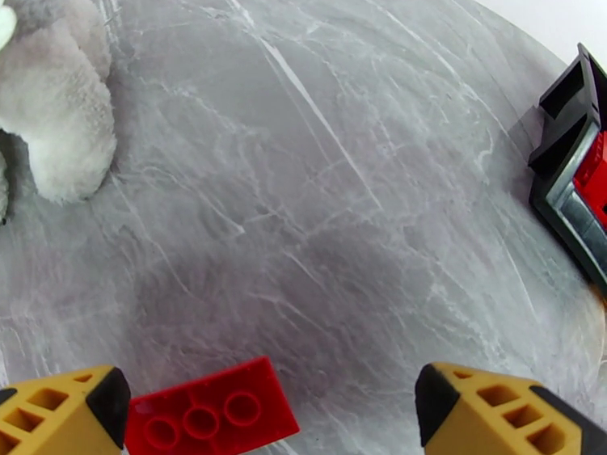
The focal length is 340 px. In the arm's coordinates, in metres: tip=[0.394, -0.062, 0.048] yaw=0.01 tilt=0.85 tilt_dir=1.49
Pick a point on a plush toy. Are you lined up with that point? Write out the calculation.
Plush toy: at (35, 56)
Where the gripper would land if it went straight down: (274, 380)
Error right in the picture ≈ -0.098 m
Error up in the picture ≈ 0.105 m
Picture right, in the arm's axes = (cos(yaw), sin(yaw)) = (cos(0.01), sin(0.01)) = (1.000, 0.010)
Picture up, in the arm's axes = (-sin(yaw), cos(yaw)) = (-0.010, 1.000)
Move = error right * picture right + error up * picture up = -0.098 * (1.000, 0.010) + 0.105 * (-0.010, 1.000) = (-0.099, 0.104) m
Goal = tip + move = (0.394, -0.062) + (-0.099, 0.104) = (0.295, 0.042) m
Distance to move = sqrt((-0.099)^2 + 0.104^2) = 0.144 m
Lined up (within 0.02 m)? 0.144 >= 0.02, so no
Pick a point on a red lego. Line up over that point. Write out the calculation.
Red lego: at (230, 413)
Where the gripper would land if it went straight down: (274, 380)
Error right in the picture ≈ -0.015 m
Error up in the picture ≈ -0.013 m
Picture right, in the arm's axes = (cos(yaw), sin(yaw)) = (cos(0.01), sin(0.01)) = (1.000, 0.010)
Picture up, in the arm's axes = (-sin(yaw), cos(yaw)) = (-0.010, 1.000)
Move = error right * picture right + error up * picture up = -0.015 * (1.000, 0.010) + (-0.013) * (-0.010, 1.000) = (-0.015, -0.013) m
Goal = tip + move = (0.394, -0.062) + (-0.015, -0.013) = (0.379, -0.075) m
Distance to move = sqrt((-0.015)^2 + (-0.013)^2) = 0.01985 m
Lined up before the move (within 0.02 m)? 0.01985 < 0.02, so yes
